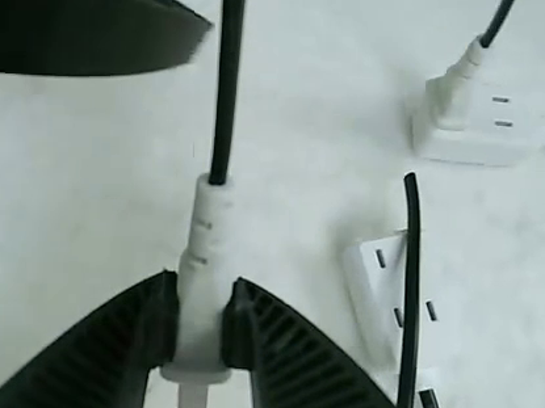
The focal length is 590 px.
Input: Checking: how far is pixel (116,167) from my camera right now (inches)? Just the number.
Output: 10.1
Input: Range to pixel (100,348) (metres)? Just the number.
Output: 0.105
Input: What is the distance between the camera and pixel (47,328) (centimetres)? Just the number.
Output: 21.8
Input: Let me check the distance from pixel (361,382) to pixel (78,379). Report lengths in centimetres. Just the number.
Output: 4.7
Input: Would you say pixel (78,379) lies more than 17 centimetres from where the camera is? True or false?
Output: false
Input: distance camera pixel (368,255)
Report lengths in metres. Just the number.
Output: 0.228
